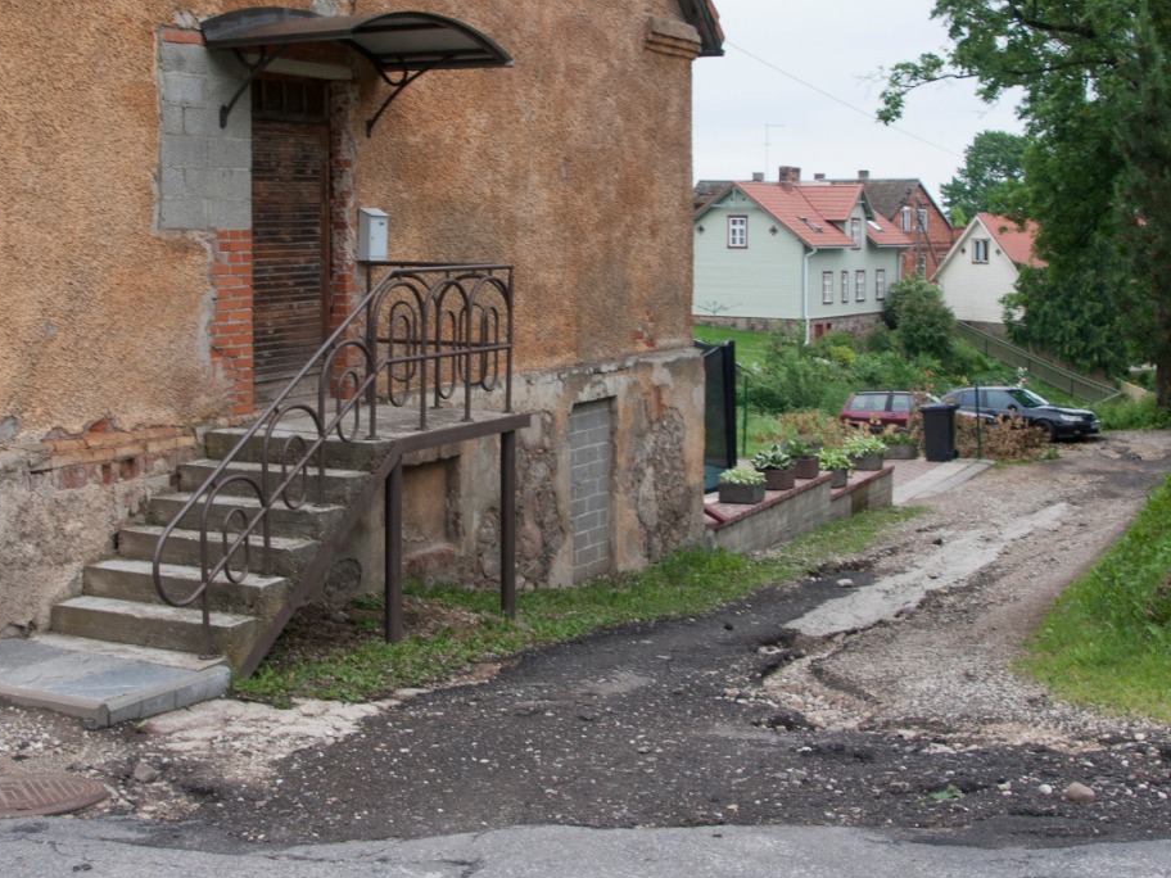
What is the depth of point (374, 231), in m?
10.852
